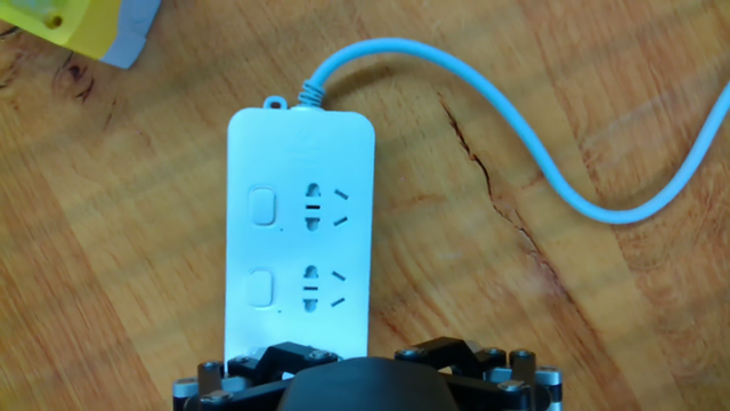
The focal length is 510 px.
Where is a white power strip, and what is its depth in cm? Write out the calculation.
Location: (300, 148)
Opposite edges: (226, 229), (371, 232)
Apparent size = √((371 − 226)² + (232 − 229)²) = 145 px
Physical size ≈ 7.4 cm
Depth = focal length × physical size / apparent size = 510 × 7.4 / 145 = 26.0 cm
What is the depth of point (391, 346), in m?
0.301
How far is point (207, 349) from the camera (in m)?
0.297
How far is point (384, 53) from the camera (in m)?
0.284
